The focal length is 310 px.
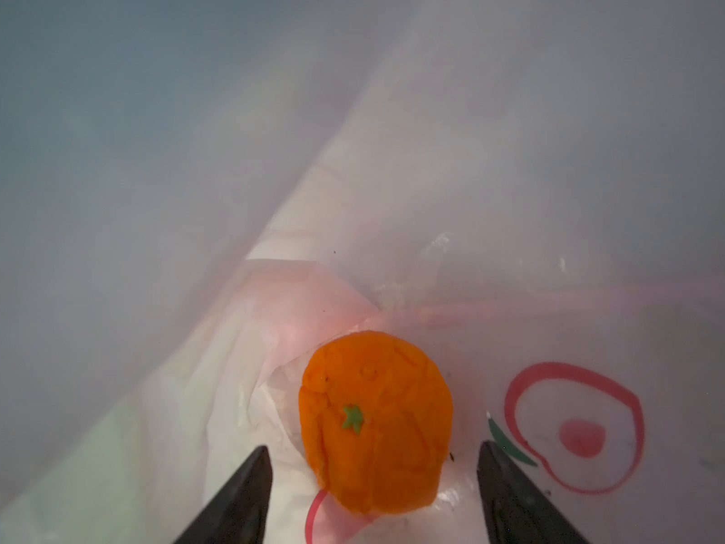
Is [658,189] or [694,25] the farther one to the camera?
[694,25]

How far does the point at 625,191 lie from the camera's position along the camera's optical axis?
0.148 m

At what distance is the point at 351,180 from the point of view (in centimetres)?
21.3

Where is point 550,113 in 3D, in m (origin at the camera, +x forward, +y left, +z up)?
(0.177, -0.109, 0.085)

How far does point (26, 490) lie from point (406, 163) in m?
0.352

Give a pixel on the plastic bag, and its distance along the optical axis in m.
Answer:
(588, 330), 0.133 m

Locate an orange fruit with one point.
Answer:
(376, 376)

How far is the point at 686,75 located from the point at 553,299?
13.3 cm

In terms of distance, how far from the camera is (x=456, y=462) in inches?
5.28

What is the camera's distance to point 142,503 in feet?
0.615

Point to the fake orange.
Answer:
(376, 414)

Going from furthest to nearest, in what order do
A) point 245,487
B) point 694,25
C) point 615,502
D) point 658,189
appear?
1. point 694,25
2. point 658,189
3. point 615,502
4. point 245,487

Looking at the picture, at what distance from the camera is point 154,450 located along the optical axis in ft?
0.646

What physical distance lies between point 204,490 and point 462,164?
9.26 inches

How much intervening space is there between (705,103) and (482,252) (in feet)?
0.411

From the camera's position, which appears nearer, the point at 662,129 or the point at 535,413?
the point at 535,413

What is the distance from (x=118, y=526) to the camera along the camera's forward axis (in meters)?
0.188

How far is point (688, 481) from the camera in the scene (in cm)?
10.5

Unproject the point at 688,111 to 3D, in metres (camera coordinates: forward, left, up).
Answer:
(0.150, -0.162, 0.075)

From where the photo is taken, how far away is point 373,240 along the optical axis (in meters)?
0.190
